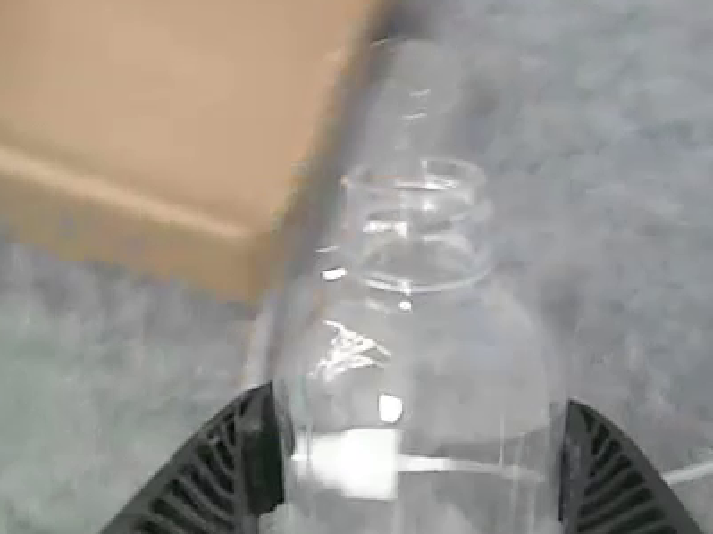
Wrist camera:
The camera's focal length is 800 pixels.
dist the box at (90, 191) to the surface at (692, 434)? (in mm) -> about 200 millimetres
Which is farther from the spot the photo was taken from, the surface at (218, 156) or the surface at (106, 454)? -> the surface at (218, 156)
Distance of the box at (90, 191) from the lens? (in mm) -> about 232 millimetres
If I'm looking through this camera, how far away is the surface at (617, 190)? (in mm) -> about 292 millimetres
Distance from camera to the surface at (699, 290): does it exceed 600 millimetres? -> no
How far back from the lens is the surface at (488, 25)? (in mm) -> about 321 millimetres
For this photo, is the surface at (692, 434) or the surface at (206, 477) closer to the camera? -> the surface at (206, 477)
